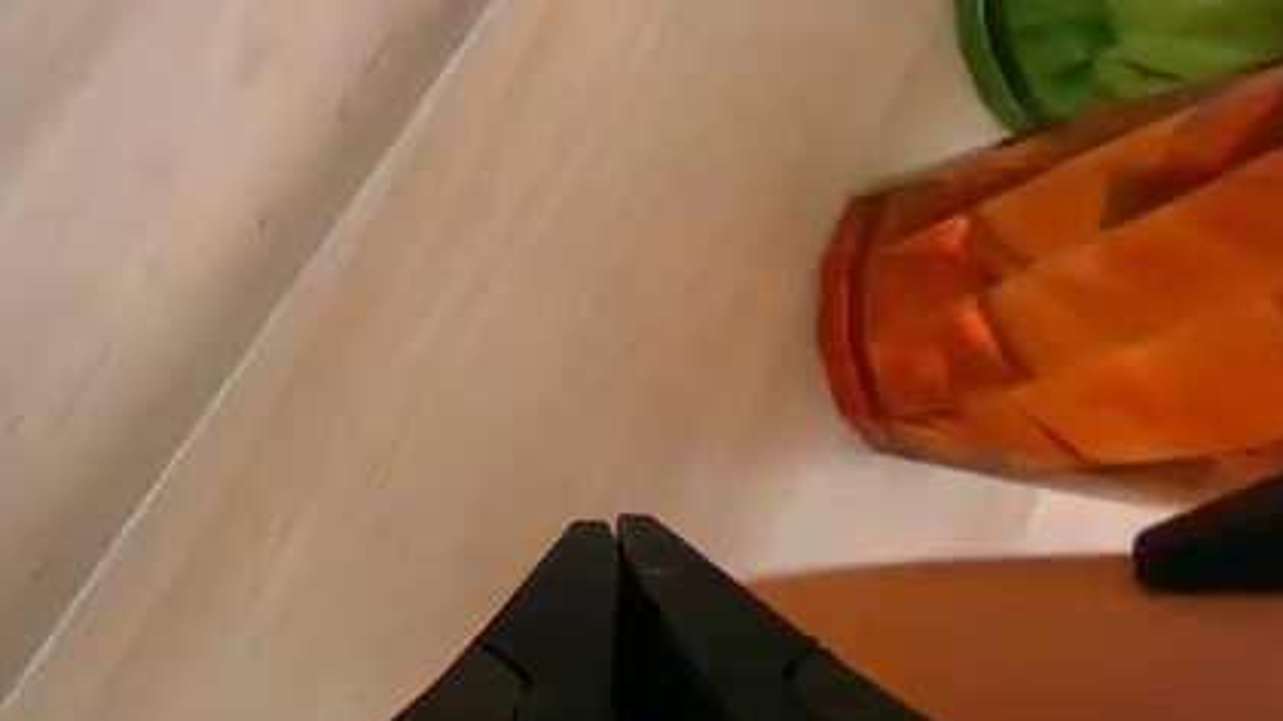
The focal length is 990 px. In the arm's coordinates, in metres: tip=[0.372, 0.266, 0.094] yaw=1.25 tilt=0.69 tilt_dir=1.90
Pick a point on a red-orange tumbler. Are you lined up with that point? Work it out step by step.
Red-orange tumbler: pixel (1156, 273)
Going straight down, the gripper lands at: (379, 522)
Offset right in the picture ≈ 0.102 m
Offset up in the picture ≈ 0.040 m
Picture right, in the arm's axes = (cos(yaw), sin(yaw)) = (cos(1.25), sin(1.25)) = (0.315, 0.949)
Picture up, in the arm's axes = (-sin(yaw), cos(yaw)) = (-0.949, 0.315)
Move = offset right × picture right + offset up × picture up = 0.102 × (0.315, 0.949) + 0.040 × (-0.949, 0.315) = (-0.006, 0.109) m
Goal = tip + move = (0.372, 0.266) + (-0.006, 0.109) = (0.366, 0.375) m
Length of the move = √((-0.006)² + 0.109²) = 0.109 m
Lined up (within 0.02 m)? 0.109 ≥ 0.02, so no
